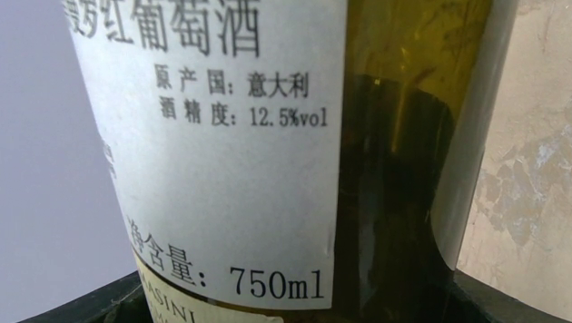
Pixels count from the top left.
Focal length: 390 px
Q1. checking depth order, the point at <446, 317> or the label seen at <206, 143> nearer the camera?
A1. The label seen at <206, 143>.

Q2. checking depth order, the point at <503, 129> or the point at <221, 285> nearer the camera?
A2. The point at <221, 285>.

Q3. checking depth order, the point at <530, 21> or the point at <241, 40> nearer the camera?
A3. The point at <241, 40>.

